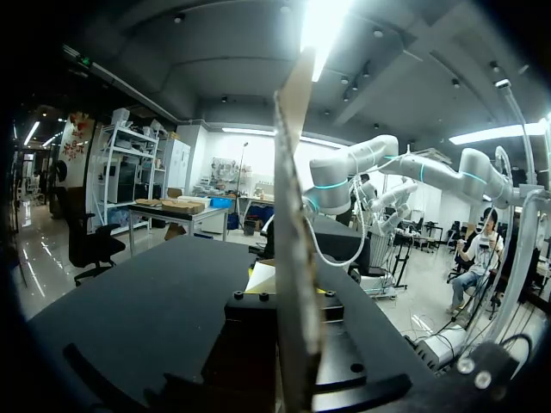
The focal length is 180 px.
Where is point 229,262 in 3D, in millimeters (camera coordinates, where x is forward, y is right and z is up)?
(549, -174, -161)

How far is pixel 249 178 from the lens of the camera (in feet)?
15.36

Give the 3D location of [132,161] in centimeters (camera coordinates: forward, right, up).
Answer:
(223.9, -264.0, 90.0)

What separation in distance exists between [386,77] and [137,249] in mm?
4249

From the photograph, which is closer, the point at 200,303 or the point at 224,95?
the point at 200,303

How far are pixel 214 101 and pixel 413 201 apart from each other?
6444mm

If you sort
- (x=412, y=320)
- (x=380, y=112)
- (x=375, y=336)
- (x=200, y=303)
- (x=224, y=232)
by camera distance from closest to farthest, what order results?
(x=375, y=336), (x=200, y=303), (x=412, y=320), (x=224, y=232), (x=380, y=112)

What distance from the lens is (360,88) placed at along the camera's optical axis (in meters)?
2.36

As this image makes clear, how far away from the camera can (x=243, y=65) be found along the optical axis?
243.8 centimetres

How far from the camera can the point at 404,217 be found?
151.9cm

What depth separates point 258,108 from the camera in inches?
156.95

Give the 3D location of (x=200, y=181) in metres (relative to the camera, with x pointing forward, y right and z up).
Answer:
(4.466, -2.243, 0.855)

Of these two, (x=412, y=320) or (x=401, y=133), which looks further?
(x=401, y=133)

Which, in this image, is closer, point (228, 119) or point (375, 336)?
point (375, 336)

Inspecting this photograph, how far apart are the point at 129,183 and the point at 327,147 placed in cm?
486.2

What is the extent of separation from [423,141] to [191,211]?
563.8 cm

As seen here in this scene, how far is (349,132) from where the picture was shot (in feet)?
13.86

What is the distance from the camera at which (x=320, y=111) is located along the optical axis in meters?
4.10

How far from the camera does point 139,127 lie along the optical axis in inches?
80.55

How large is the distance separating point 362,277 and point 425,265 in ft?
8.09

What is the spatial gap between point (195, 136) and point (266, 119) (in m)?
1.84

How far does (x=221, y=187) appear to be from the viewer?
4.56 metres

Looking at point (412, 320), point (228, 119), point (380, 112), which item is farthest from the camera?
point (228, 119)
